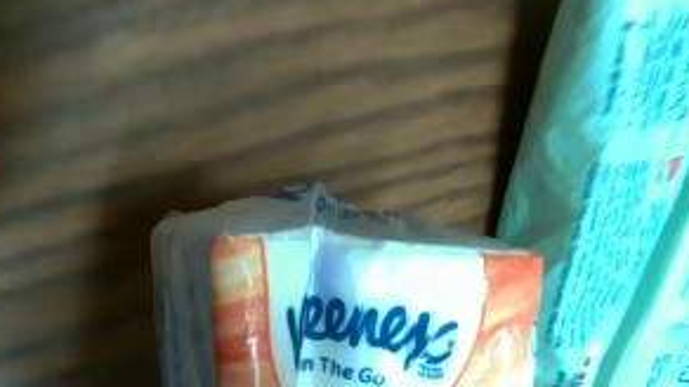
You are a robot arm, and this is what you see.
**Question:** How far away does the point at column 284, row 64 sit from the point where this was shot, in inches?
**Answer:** 5.1 inches

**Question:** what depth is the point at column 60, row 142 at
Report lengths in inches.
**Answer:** 4.4 inches

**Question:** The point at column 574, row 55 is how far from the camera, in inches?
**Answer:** 5.7 inches

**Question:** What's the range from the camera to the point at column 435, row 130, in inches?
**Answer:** 6.1 inches

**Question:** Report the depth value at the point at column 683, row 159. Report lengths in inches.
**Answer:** 6.4 inches

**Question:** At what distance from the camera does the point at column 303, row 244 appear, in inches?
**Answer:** 3.5 inches

